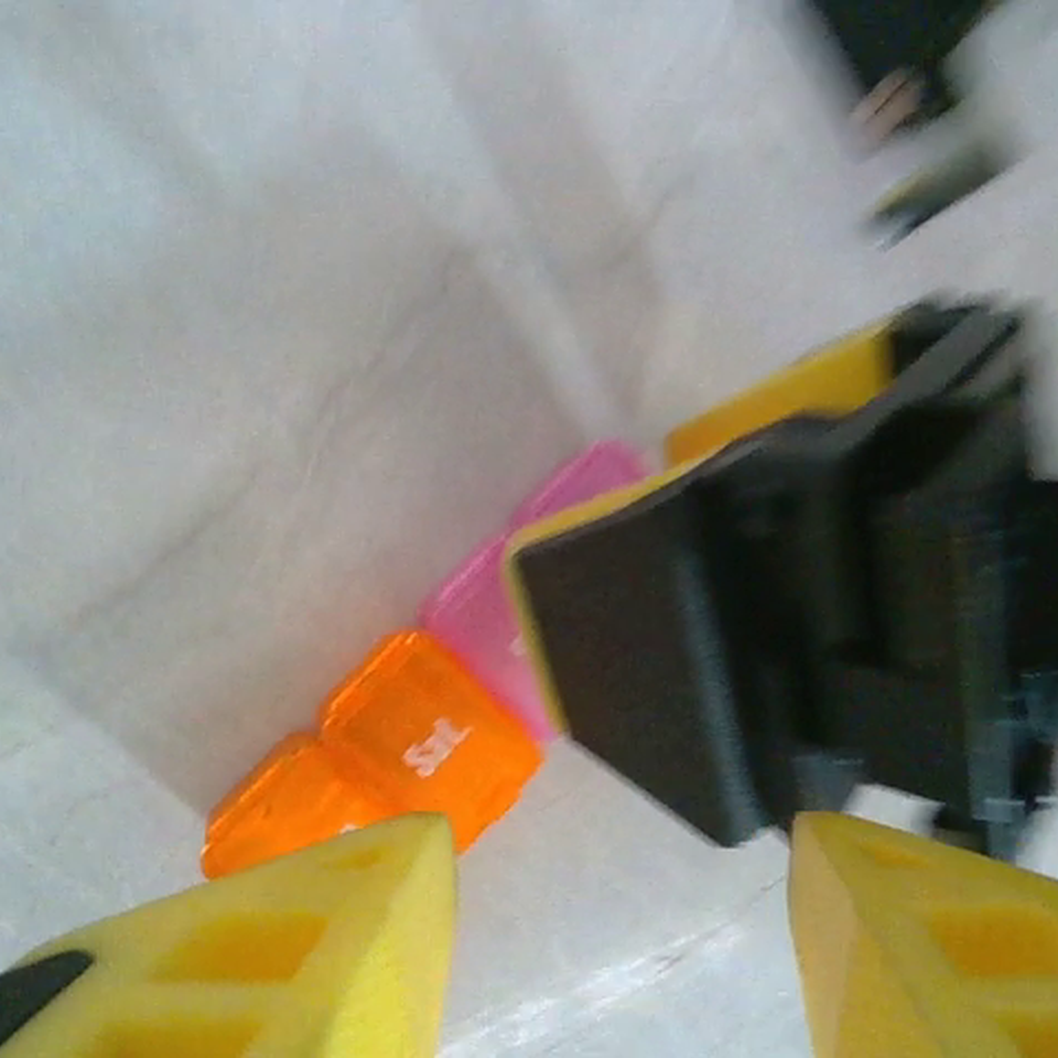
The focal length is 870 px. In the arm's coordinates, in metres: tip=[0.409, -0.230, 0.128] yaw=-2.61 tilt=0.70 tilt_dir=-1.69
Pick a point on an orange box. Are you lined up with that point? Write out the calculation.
Orange box: pixel (415, 754)
Where the gripper would land if lowered vertically: (428, 750)
Offset right in the picture ≈ -0.001 m
Offset up in the picture ≈ 0.000 m
Picture right, in the arm's axes = (cos(yaw), sin(yaw)) = (cos(-2.61), sin(-2.61)) = (-0.862, -0.507)
Picture up, in the arm's axes = (-sin(yaw), cos(yaw)) = (0.507, -0.862)
Move = offset right × picture right + offset up × picture up = -0.001 × (-0.862, -0.507) + 0.000 × (0.507, -0.862) = (0.001, 0.001) m
Target = tip + move = (0.409, -0.230) + (0.001, 0.001) = (0.410, -0.229) m
Length of the move = √(0.001² + 0.001²) = 0.001 m
Lined up (within 0.02 m)? 0.001 < 0.02, so yes
